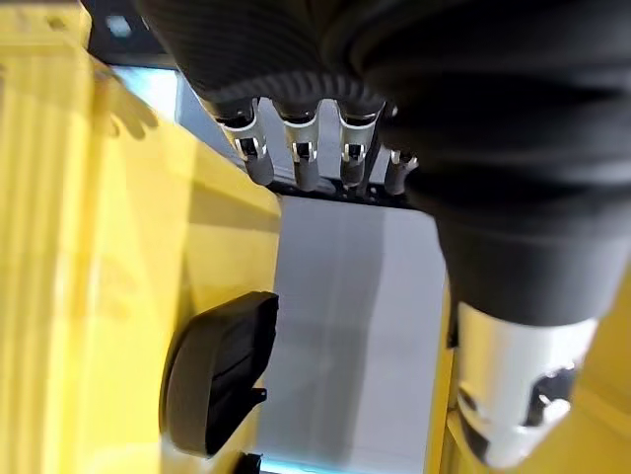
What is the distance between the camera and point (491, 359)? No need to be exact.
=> 0.07 meters
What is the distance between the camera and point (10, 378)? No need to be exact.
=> 0.13 meters
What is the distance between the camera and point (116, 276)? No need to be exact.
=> 0.16 meters
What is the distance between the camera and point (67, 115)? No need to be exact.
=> 0.14 meters
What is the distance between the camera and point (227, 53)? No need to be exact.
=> 0.08 meters
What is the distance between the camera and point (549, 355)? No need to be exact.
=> 0.06 meters
